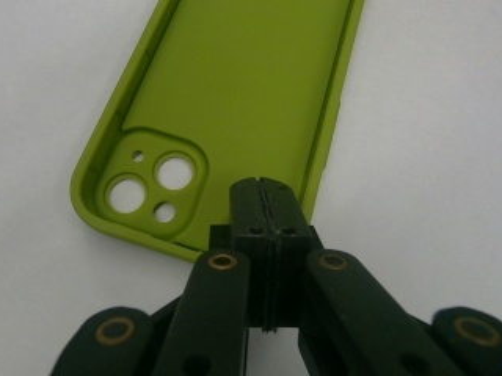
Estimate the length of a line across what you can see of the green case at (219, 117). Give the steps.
Physical size ≈ 8.0 cm
Edges: (113, 93), (330, 142)
Apparent size = √((330 − 113)² + (142 − 93)²) = 222 px
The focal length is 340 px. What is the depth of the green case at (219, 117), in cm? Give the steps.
Distance = focal length × physical size ÷ apparent size = 340 × 8.0 ÷ 222 = 12.3 cm
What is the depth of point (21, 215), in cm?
11.5
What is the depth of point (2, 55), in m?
0.132
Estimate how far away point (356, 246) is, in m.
0.116
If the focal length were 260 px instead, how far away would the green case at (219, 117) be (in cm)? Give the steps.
Distance = focal length × physical size ÷ apparent size = 260 × 8.0 ÷ 222 = 9.4 cm
